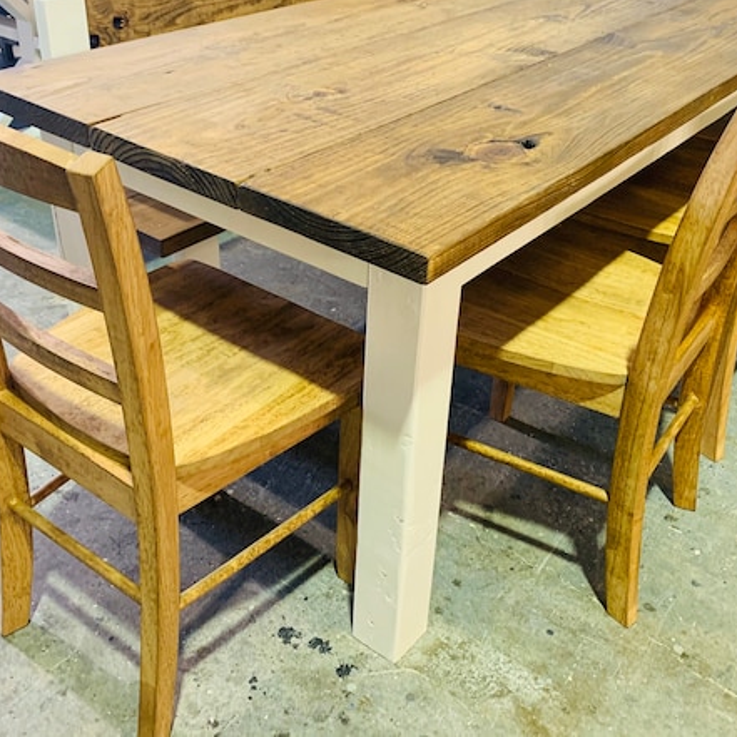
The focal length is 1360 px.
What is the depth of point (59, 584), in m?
2.354
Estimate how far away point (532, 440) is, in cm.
276.2
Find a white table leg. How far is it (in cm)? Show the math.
Location: (403, 455)
Opposite edges: (386, 655), (413, 284)
Span in the image = sqrt((413 - 386)^2 + (655 - 284)^2) = 372 px
Real span ≈ 55.5 cm
Depth = focal length * real span / span in the image = 1360 * 55.5 / 372 = 202.9 cm
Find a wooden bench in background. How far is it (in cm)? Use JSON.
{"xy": [226, 4], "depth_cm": 262.6}
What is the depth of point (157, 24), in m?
2.517
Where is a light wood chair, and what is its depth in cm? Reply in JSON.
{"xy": [637, 323], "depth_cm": 225.1}
